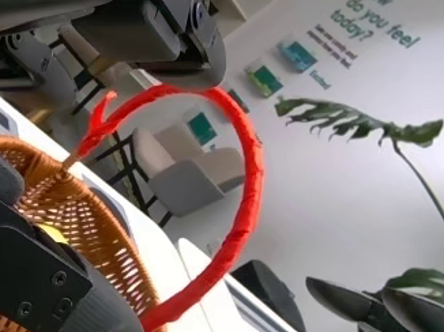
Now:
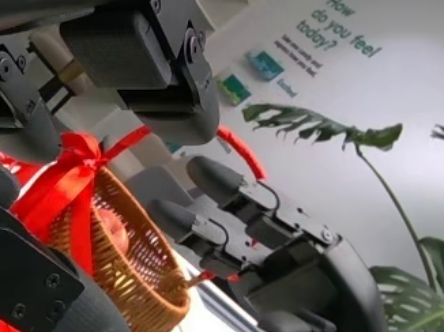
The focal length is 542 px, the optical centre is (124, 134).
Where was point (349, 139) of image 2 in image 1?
[386, 135]
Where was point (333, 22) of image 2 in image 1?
[369, 11]
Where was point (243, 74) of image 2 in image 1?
[274, 65]
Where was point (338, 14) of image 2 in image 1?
[374, 3]
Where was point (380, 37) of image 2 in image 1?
[419, 27]
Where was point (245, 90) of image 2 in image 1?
[277, 82]
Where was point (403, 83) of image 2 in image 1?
[443, 75]
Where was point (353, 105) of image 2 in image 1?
[389, 97]
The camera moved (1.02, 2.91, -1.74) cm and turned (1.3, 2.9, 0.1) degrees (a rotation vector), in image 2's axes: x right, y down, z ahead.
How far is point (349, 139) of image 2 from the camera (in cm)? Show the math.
Same point in image 1: (386, 135)
Lens distortion: small
Without the rotation = (386, 135) rotated by (-1.3, -2.9, -0.1) degrees = (353, 147)
Disparity in y = 147 - 139 = 8 px, too small to triangulate
Estimated depth ~ 208.9 cm
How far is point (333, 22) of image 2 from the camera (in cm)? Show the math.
Same point in image 1: (369, 11)
Lens distortion: small
Without the rotation = (369, 11) rotated by (-1.3, -2.9, -0.1) degrees = (335, 26)
Disparity in y = 26 - 22 = 4 px, too small to triangulate
Estimated depth ~ 365.6 cm
